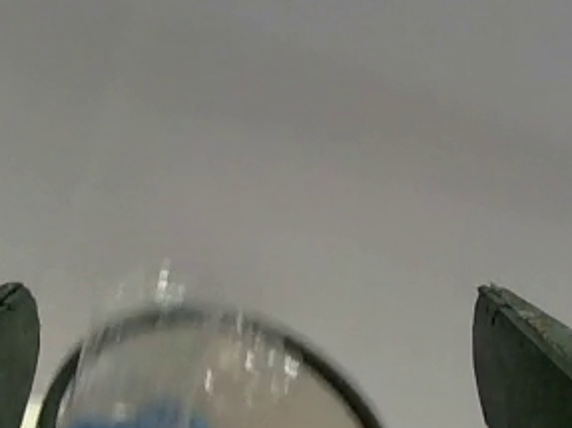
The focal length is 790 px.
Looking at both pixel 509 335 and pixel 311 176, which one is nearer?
pixel 509 335

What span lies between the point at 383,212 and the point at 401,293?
0.092 m

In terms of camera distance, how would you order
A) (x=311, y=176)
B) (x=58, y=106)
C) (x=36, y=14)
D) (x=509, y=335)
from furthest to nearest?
(x=311, y=176) → (x=58, y=106) → (x=36, y=14) → (x=509, y=335)

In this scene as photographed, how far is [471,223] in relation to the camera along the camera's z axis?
608 mm

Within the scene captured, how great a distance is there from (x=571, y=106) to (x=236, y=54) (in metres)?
0.240

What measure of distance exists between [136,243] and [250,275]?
9.3 centimetres

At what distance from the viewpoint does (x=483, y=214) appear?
0.603 meters

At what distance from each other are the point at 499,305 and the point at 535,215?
0.506 metres

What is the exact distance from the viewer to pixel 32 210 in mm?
543

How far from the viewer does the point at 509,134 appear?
0.558 meters

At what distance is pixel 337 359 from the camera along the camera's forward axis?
0.686 metres

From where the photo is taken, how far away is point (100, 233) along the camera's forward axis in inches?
22.22

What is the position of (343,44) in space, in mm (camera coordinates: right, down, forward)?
(37, -107, 497)

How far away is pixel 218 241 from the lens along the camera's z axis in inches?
22.99

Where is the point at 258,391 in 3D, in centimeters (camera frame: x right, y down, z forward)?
(-1.7, 10.9, 48.2)

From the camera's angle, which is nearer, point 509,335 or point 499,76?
point 509,335

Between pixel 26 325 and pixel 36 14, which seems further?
pixel 36 14

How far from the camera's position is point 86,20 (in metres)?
0.463

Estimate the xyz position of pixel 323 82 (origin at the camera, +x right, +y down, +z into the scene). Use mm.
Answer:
(25, -86, 513)

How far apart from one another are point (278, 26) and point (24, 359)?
373 mm

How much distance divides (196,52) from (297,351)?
0.194m

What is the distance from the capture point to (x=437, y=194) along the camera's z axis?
0.585 metres

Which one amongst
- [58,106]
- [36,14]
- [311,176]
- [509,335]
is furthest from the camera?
[311,176]
